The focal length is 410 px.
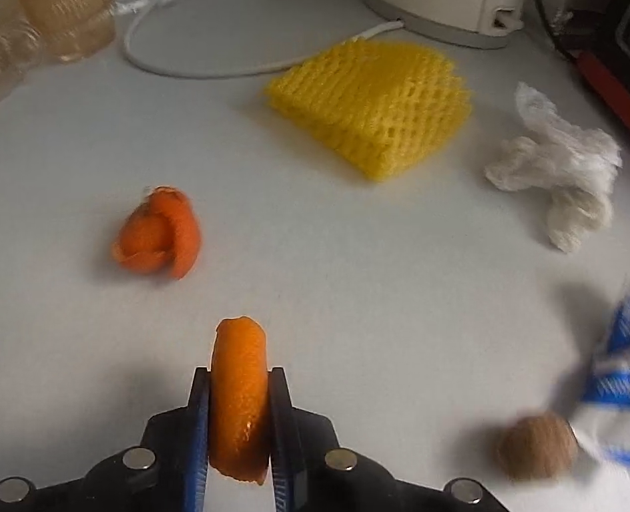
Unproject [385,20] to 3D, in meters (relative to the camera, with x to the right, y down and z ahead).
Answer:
(0.067, -0.195, 0.302)

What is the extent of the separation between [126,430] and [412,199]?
0.552ft

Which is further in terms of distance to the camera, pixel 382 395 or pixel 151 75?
pixel 151 75

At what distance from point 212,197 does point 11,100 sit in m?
0.21

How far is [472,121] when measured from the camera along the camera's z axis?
0.24m

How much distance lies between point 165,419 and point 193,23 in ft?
1.02

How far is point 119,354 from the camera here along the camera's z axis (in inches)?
6.06

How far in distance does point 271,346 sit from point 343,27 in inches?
9.99

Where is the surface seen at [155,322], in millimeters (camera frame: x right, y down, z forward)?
(-66, 28, 163)

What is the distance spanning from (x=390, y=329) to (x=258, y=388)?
0.255ft

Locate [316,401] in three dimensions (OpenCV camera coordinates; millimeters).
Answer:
(2, 55, 151)

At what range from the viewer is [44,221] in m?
0.19

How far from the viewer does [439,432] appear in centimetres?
14.7

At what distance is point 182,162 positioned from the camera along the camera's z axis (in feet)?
0.68

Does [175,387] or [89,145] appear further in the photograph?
[89,145]

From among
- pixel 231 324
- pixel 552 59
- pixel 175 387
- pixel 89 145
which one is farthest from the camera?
pixel 552 59

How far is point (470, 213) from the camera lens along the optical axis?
201 mm

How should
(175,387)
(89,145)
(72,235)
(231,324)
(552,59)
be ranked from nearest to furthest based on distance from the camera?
(231,324)
(175,387)
(72,235)
(89,145)
(552,59)

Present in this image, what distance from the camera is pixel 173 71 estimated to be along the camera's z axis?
0.25 metres

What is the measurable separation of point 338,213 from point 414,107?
7.0 centimetres

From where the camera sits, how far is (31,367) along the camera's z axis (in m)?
0.15

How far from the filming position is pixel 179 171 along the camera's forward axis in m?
0.20

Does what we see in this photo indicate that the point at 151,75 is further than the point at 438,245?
Yes
